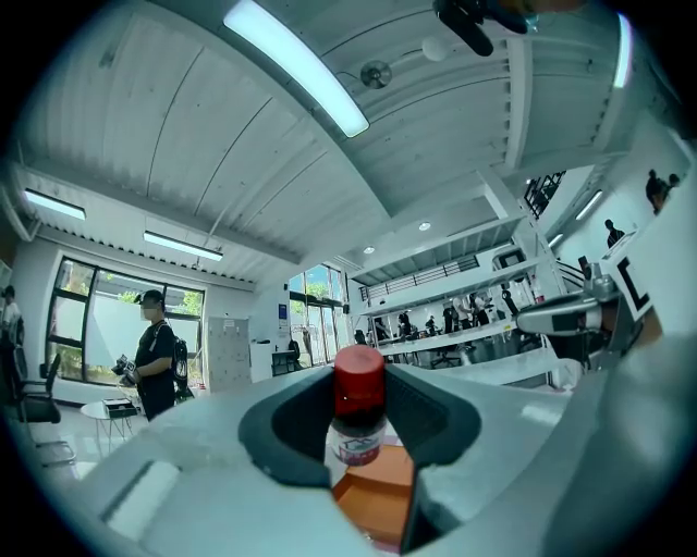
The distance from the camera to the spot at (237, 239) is 207.0cm.
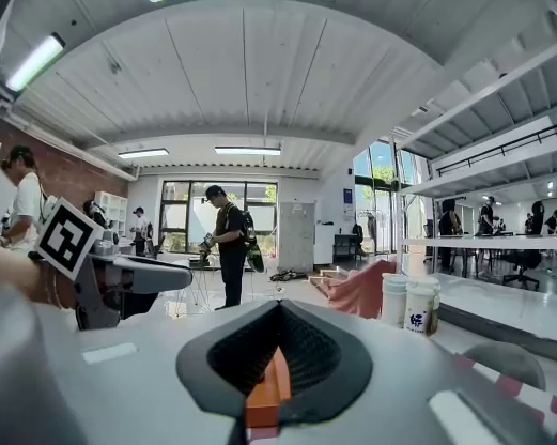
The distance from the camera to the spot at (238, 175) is 417.5cm.
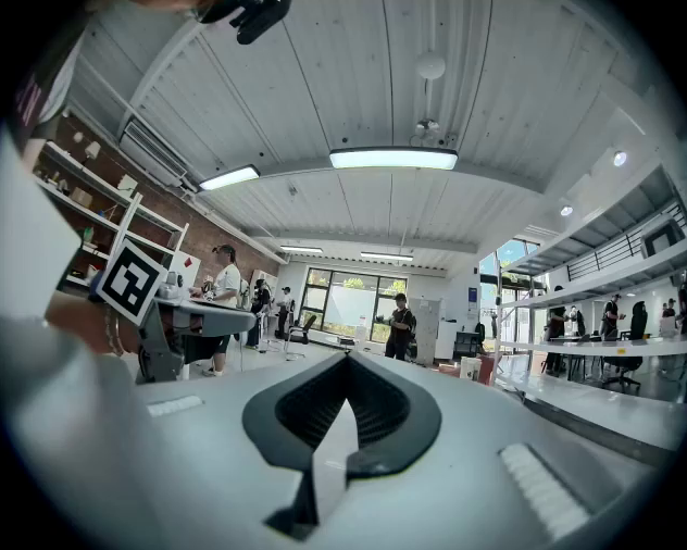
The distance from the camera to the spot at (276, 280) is 542.6cm.
